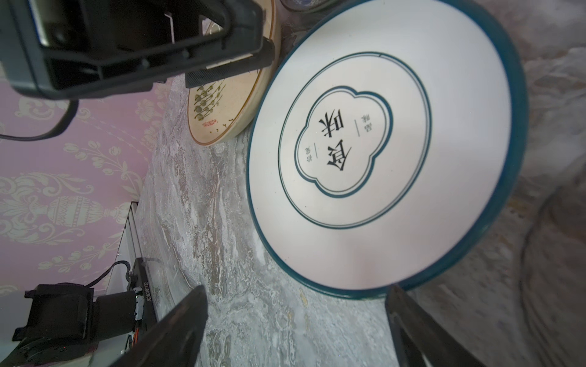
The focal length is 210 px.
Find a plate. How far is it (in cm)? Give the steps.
Location: (387, 148)
Endpoints: (249, 149), (524, 149)
Size in pixels = 524 - 249 = 275 px
Physical size ≈ 17.8 cm
Distance = focal length * physical size / size in pixels = 210 * 17.8 / 275 = 13.6 cm
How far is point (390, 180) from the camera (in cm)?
12.1
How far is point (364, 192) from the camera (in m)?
0.13
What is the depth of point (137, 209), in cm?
53.0
